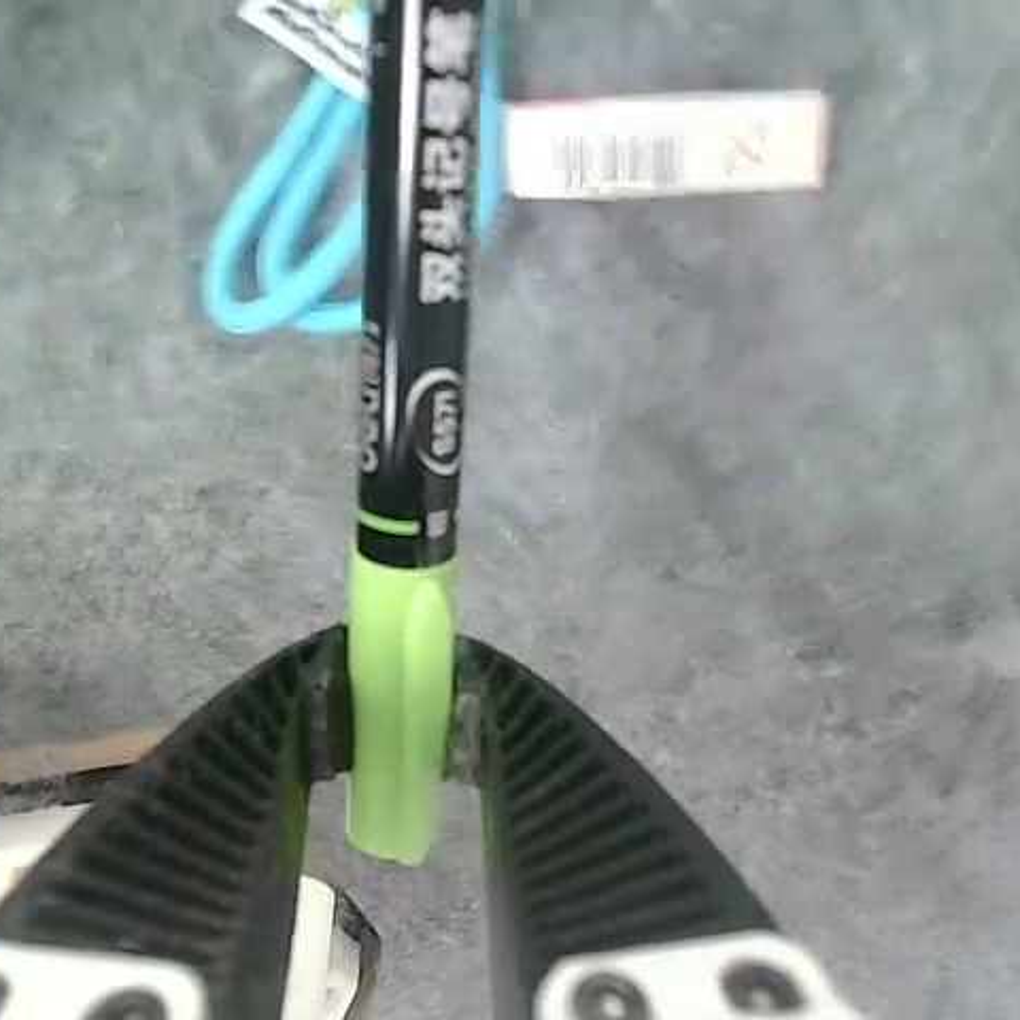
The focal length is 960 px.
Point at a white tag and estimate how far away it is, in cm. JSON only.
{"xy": [642, 147], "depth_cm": 18.0}
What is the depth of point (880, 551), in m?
0.221
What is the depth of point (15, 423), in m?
0.203
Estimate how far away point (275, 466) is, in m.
0.209
